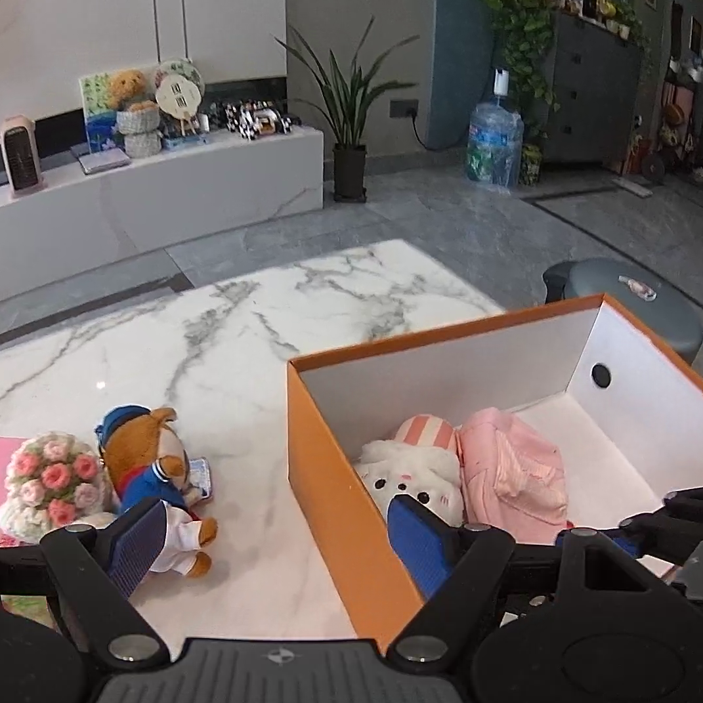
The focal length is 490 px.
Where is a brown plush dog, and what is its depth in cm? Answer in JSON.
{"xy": [144, 455], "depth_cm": 30.4}
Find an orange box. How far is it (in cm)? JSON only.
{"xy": [643, 437], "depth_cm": 33.8}
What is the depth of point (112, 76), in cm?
128.6
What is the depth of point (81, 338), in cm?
51.2
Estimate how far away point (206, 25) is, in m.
1.348
